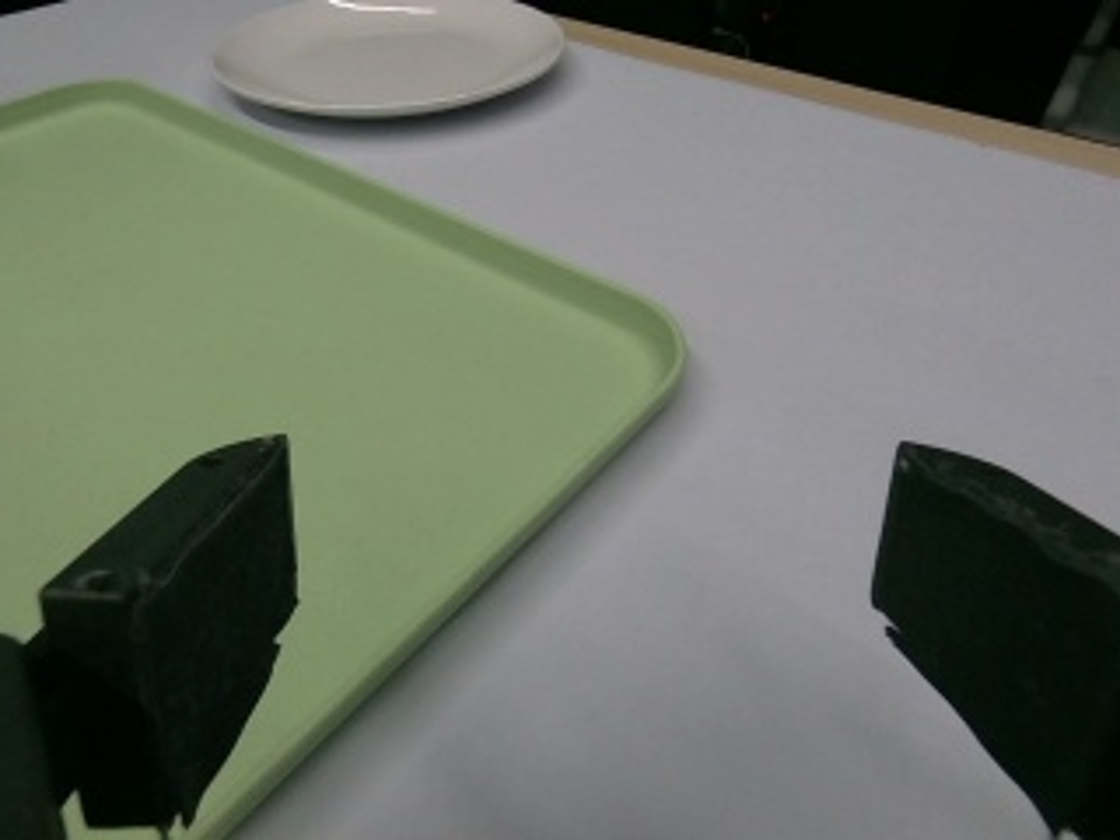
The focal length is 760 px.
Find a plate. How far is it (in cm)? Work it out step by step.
Position in the image: (327, 57)
Opposite edges: (215, 59), (558, 59)
Span in pixels = 558 − 215 = 343 px
Physical span ≈ 19.4 cm
Distance = focal length × physical span ÷ span in pixels = 760 × 19.4 ÷ 343 = 43.0 cm
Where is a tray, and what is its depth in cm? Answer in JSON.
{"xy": [96, 288], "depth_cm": 28.8}
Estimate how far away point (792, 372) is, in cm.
25.5
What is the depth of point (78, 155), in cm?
36.4
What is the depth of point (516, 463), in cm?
22.4
